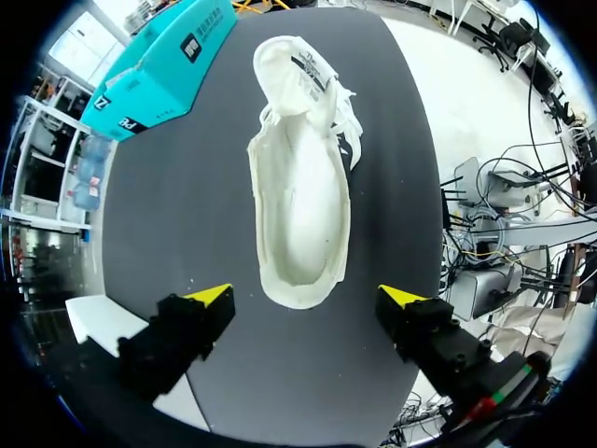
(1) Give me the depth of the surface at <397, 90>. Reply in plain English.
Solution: The camera sees the surface at <397, 90> at a depth of 243mm.
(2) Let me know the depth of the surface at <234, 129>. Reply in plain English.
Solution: Seen from the camera, the surface at <234, 129> lies at a depth of 266mm.
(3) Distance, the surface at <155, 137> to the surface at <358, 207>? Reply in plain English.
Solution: From the surface at <155, 137> to the surface at <358, 207> it is 406mm.
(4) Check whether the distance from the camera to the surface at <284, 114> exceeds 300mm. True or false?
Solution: False.
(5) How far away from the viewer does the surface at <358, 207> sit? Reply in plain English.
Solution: The surface at <358, 207> sits 232mm from the camera.
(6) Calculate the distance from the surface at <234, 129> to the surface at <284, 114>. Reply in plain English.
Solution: The surface at <234, 129> and the surface at <284, 114> are 153mm apart.
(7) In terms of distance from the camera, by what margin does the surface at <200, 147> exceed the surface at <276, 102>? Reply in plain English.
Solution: Relative to the surface at <276, 102>, the surface at <200, 147> is further back by 132mm.
